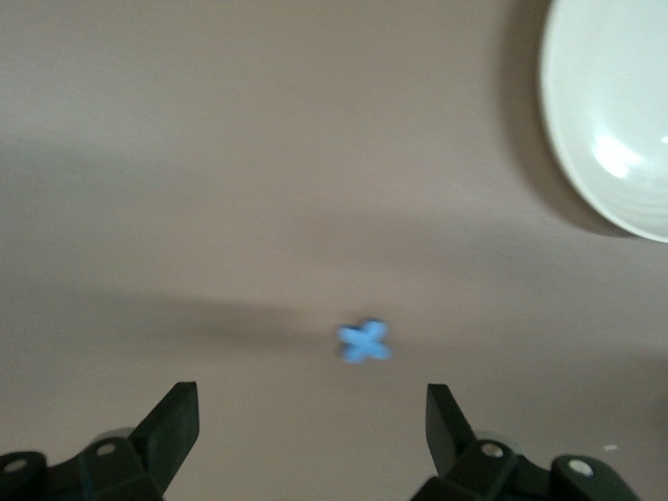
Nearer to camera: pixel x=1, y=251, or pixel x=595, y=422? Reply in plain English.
Going with pixel x=1, y=251.
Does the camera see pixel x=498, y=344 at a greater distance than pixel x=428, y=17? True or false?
true
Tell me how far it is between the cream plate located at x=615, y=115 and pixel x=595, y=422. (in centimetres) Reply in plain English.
Roughly 20 cm in a straight line.
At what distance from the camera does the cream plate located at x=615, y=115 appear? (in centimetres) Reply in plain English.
About 21 cm.
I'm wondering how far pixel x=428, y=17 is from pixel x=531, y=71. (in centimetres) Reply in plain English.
Roughly 7 cm in a straight line.
